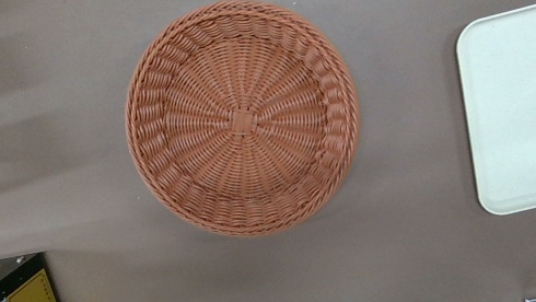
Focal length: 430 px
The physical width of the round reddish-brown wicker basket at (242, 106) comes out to 28.9 cm.
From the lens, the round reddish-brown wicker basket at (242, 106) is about 56.6 cm away.
